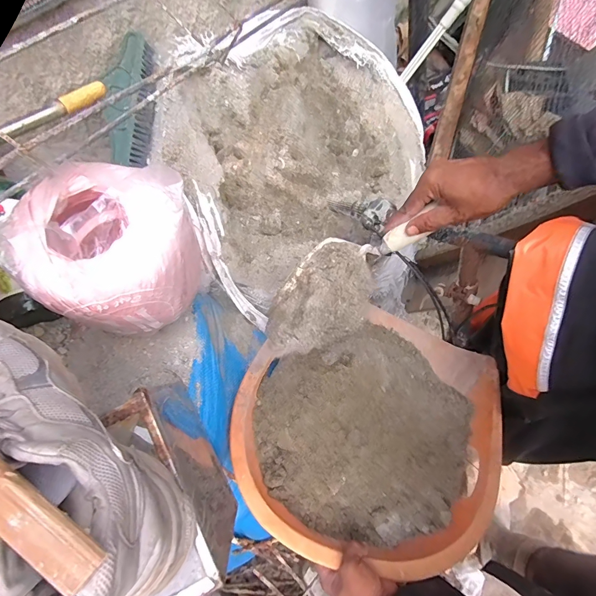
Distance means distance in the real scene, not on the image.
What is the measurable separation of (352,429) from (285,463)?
12.5cm

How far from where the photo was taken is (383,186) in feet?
2.581

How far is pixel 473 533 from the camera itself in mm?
542

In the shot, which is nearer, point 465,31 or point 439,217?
point 439,217

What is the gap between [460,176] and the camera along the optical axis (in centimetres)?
39.1

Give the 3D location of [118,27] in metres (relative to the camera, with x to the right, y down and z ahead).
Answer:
(-0.285, -0.429, 0.556)

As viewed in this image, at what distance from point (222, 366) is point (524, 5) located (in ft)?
5.797

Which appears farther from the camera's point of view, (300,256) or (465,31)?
(465,31)

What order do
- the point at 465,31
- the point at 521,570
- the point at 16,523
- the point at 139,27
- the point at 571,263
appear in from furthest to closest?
1. the point at 465,31
2. the point at 521,570
3. the point at 139,27
4. the point at 571,263
5. the point at 16,523

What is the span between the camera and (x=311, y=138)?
0.782 metres

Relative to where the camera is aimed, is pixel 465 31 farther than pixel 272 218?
Yes

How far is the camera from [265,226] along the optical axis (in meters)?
0.670

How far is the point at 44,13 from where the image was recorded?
0.477m

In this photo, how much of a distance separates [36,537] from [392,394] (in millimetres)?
495

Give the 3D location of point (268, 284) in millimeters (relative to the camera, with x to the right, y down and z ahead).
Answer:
(-55, -24, 638)

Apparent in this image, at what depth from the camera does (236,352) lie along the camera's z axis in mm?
622

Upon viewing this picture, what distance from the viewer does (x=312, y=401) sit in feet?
1.791

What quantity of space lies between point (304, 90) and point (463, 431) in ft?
2.535

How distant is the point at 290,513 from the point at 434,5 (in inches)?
77.45

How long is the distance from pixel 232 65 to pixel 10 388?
26.07 inches

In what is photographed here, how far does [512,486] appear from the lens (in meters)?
1.190

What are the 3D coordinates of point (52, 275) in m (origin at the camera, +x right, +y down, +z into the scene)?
(-0.229, -0.021, 0.322)

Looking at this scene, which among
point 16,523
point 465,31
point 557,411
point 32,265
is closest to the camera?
point 16,523
